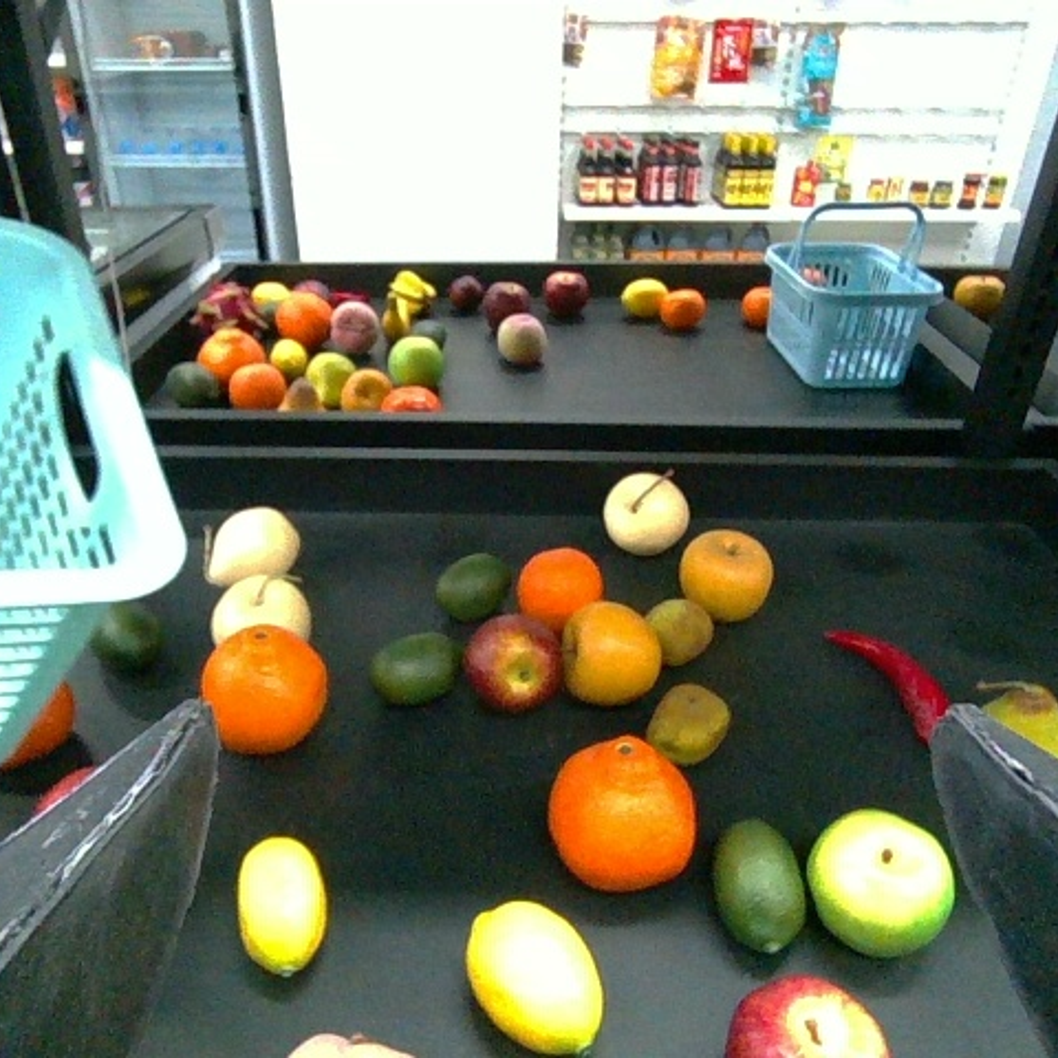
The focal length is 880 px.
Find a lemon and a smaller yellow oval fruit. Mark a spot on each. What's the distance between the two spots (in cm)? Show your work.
Lemon: at (538, 975), depth ≈ 48.8 cm
Smaller yellow oval fruit: at (281, 900), depth ≈ 53.1 cm
Offset in the image plane ≈ 15.7 cm
Depth offset = 53.1 − 48.8 = 4.3 cm
Total distance = √(offset in the image plane² + depth offset²) = √(15.7² + 4.3²) = 16.3 cm
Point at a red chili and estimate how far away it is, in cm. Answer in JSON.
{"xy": [913, 679], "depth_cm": 71.0}
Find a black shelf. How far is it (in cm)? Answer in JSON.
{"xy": [433, 818], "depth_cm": 62.9}
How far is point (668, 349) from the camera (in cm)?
142.9
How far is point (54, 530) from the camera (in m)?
0.54
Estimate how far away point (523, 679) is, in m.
0.69
